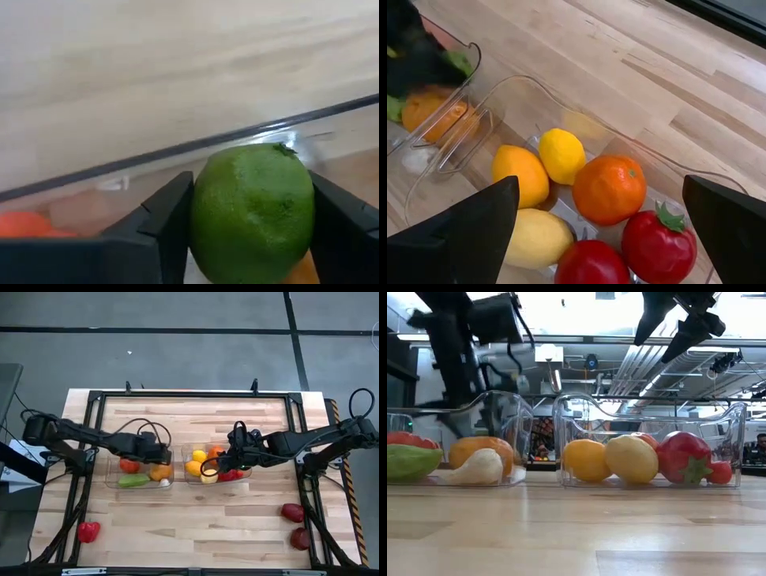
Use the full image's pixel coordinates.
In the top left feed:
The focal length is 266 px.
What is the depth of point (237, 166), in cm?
8.5
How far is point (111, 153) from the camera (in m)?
0.14
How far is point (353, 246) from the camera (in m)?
0.06
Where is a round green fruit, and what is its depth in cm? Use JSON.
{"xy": [250, 212], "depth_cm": 7.8}
